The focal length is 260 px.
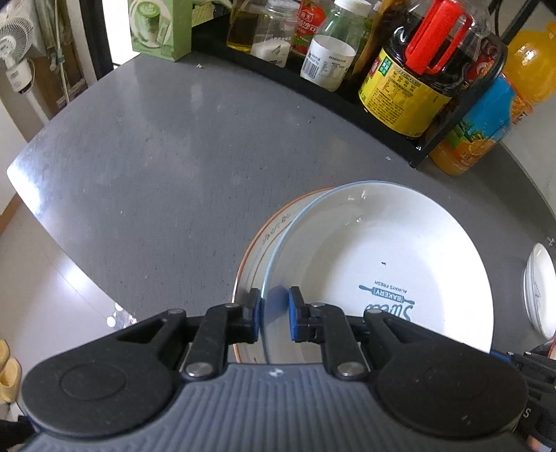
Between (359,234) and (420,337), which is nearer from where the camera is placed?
(420,337)

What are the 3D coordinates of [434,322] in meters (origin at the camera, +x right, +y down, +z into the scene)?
(0.137, 0.079, 0.180)

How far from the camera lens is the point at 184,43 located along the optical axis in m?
0.267

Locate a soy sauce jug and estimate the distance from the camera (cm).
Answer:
(417, 80), 20.2 cm

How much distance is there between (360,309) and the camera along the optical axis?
17.6cm

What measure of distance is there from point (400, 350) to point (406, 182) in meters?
0.261

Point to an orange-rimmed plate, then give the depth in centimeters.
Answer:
[267, 236], 16.2 centimeters

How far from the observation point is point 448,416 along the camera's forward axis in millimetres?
35

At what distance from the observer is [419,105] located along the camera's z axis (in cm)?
22.3

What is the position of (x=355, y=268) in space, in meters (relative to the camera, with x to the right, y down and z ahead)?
(0.059, 0.028, 0.184)

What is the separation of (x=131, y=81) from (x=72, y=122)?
9.3 cm

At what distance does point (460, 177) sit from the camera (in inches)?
12.43

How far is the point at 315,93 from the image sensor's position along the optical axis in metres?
0.284

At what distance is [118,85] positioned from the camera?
0.804 feet

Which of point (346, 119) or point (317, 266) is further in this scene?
point (346, 119)

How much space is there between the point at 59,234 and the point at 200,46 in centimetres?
30.4

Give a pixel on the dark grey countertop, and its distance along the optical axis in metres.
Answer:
(173, 156), 0.221 metres

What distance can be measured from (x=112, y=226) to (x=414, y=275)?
25.6 cm

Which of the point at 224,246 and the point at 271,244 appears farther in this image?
the point at 224,246

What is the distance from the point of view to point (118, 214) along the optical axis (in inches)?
7.44
